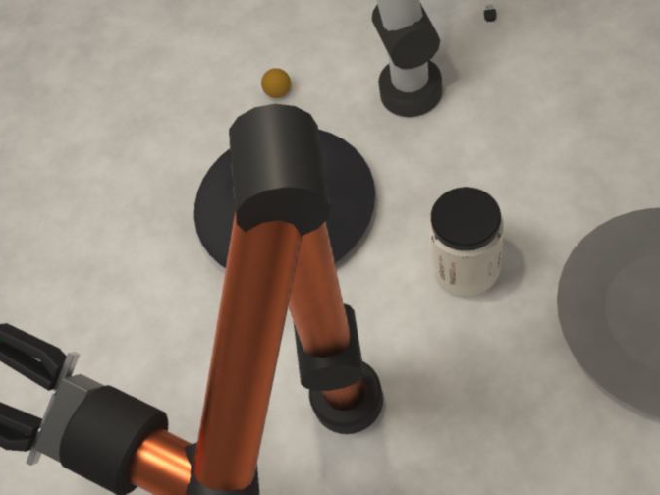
the jar @ (x=466, y=241) z-depth: 90 cm
point (x=157, y=261) z-depth: 109 cm
the ball @ (x=276, y=82) z-depth: 117 cm
point (x=422, y=199) z-depth: 108 cm
point (x=240, y=475) z-depth: 63 cm
point (x=561, y=229) z-depth: 103 cm
distant one of point (x=638, y=401), point (x=203, y=17): Point (x=203, y=17)
point (x=584, y=390) depth from viewpoint: 93 cm
